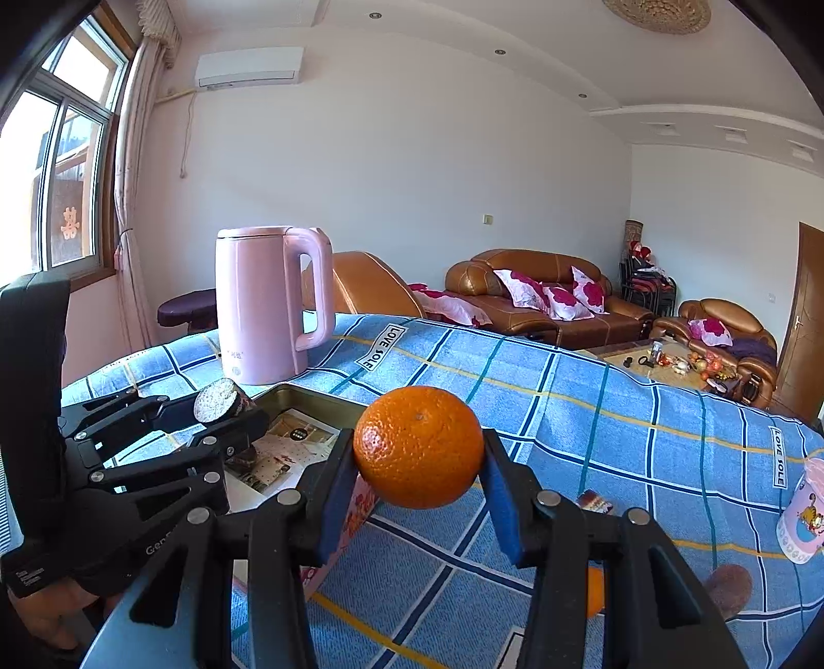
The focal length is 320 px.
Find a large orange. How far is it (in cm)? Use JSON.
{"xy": [418, 442], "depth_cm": 9.7}
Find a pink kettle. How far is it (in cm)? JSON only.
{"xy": [264, 342], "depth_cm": 39.2}
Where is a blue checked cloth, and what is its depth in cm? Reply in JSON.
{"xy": [422, 588], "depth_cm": 16.4}
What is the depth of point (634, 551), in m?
0.050
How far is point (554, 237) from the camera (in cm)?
293.4
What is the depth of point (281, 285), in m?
0.383
